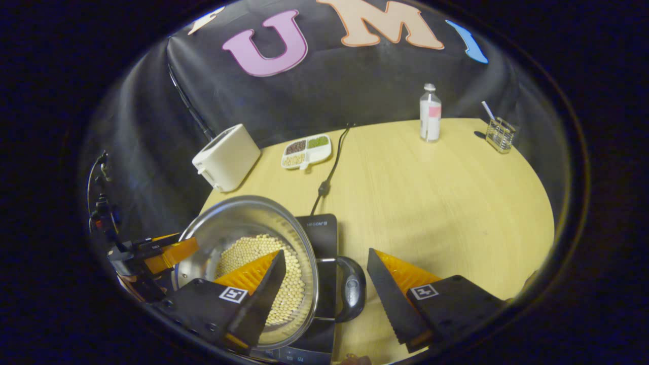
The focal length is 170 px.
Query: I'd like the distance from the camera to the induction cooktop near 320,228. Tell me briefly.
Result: The depth is 23.9 cm.
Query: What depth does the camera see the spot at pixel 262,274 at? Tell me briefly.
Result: I'd estimate 9.8 cm.
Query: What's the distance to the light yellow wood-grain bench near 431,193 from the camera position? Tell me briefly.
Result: Depth: 29.4 cm.
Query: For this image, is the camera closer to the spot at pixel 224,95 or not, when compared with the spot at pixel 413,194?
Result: no
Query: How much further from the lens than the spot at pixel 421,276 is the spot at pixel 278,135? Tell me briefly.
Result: 55.9 cm more distance.
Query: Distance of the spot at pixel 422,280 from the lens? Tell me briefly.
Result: Approximately 7.7 cm.
